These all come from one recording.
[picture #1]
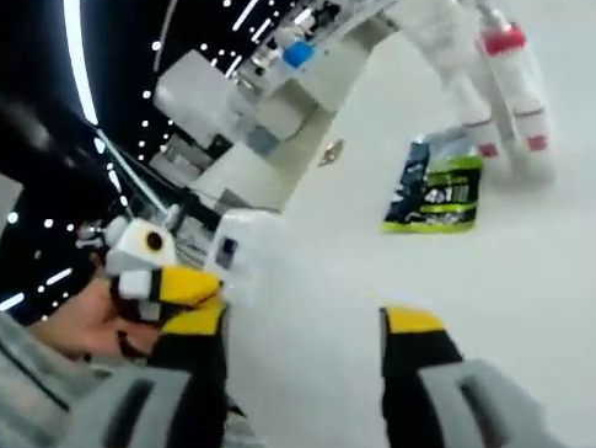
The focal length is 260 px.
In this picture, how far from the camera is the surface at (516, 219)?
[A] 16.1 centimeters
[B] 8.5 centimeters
[A] 16.1 centimeters
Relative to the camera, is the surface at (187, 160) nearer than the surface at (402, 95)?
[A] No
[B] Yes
[A] No
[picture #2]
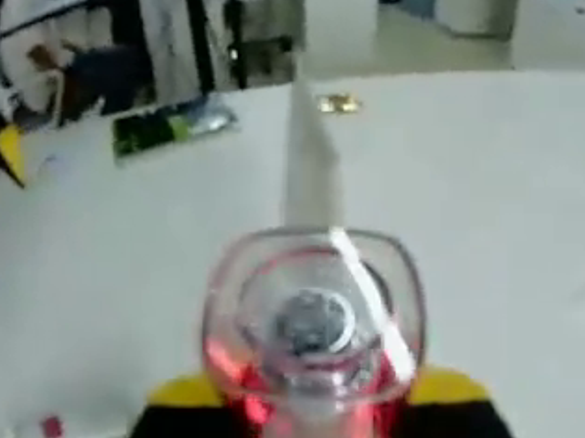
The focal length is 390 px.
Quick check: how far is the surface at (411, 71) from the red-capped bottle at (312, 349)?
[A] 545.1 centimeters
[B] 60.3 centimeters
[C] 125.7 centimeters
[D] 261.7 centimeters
[D] 261.7 centimeters
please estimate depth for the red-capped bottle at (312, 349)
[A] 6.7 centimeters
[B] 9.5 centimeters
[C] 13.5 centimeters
[A] 6.7 centimeters
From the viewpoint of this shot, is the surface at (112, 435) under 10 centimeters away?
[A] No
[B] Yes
[A] No
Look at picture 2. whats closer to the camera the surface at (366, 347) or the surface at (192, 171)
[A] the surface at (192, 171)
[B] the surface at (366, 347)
[B] the surface at (366, 347)
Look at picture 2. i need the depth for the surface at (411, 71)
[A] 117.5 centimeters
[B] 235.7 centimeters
[B] 235.7 centimeters
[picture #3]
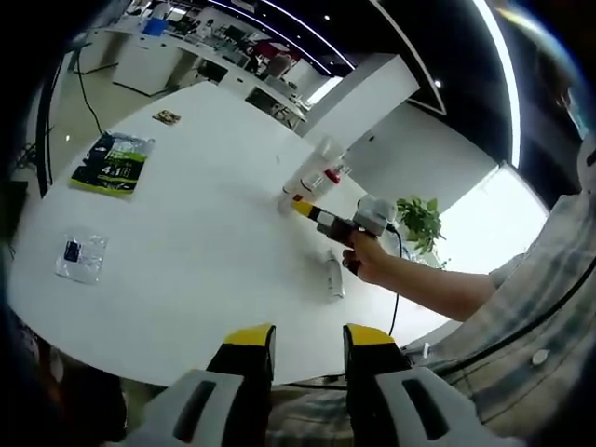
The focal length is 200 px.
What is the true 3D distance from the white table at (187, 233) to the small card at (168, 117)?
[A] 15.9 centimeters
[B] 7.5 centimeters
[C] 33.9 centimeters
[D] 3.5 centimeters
[C] 33.9 centimeters
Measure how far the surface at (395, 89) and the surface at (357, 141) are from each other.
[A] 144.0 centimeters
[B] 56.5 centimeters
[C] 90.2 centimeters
[A] 144.0 centimeters
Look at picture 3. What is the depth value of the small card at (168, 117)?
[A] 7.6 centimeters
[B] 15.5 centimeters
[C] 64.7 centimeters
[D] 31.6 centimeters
[D] 31.6 centimeters
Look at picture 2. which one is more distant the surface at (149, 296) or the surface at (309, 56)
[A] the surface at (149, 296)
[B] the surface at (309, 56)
[B] the surface at (309, 56)
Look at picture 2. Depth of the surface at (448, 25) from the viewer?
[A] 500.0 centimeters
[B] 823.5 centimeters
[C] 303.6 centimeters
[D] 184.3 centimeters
[C] 303.6 centimeters
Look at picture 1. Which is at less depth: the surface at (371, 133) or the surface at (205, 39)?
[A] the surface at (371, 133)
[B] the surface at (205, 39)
[A] the surface at (371, 133)
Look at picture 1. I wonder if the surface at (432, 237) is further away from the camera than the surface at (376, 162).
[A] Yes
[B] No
[B] No
